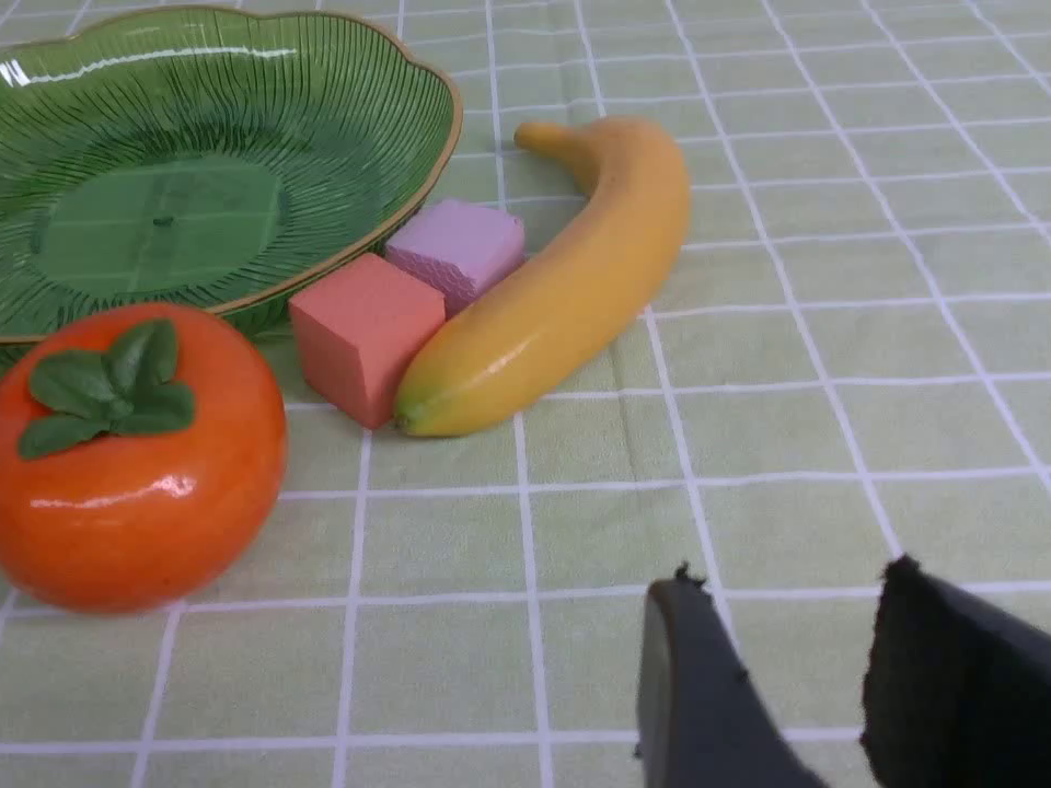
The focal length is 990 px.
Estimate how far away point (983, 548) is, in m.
0.256
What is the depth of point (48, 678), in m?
0.254
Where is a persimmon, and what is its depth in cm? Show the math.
Location: (124, 459)
Edges: (2, 568), (256, 350)
Apparent size = √((256 − 2)² + (568 − 350)²) = 335 px
Real size ≈ 8.3 cm
Depth = focal length × real size ÷ apparent size = 990 × 8.3 ÷ 335 = 24.5 cm
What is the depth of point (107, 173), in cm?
43.8
